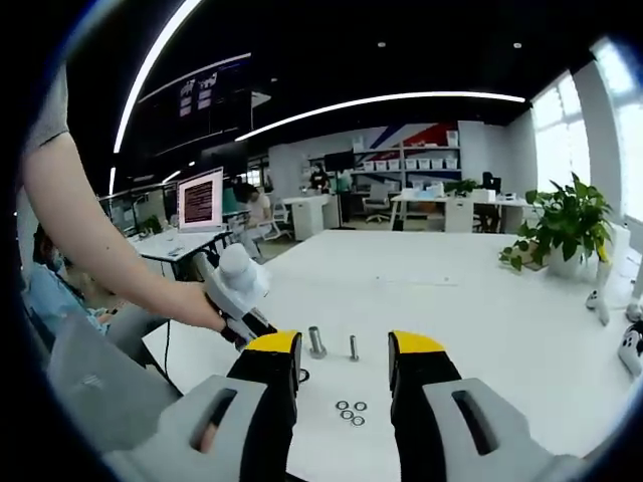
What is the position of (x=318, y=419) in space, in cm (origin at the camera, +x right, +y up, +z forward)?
(-3.0, -26.3, 22.5)

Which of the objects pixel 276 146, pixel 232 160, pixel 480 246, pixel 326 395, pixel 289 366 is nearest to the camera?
pixel 289 366

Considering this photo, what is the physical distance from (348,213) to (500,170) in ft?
14.18

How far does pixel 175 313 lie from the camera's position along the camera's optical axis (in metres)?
0.18

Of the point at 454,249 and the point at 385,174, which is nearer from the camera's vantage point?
the point at 454,249

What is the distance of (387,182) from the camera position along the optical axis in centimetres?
566.9

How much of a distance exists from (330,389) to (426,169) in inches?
227.99

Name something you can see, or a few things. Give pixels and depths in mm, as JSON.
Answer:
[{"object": "stud", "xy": [355, 347], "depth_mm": 338}, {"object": "table", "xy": [472, 290], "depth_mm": 514}]

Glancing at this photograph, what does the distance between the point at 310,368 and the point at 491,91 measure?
5.10 metres

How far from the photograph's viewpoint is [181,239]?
710 mm

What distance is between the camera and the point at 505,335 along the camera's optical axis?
0.31 metres

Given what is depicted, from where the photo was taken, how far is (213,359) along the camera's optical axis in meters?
0.33

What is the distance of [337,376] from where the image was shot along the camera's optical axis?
312mm

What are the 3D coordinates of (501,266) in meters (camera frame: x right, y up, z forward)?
(0.602, -0.102, 0.616)

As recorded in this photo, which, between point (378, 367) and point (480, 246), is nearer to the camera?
point (378, 367)

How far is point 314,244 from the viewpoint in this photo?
111.8cm

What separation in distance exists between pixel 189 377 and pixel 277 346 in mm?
394

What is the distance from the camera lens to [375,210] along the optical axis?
558.9cm
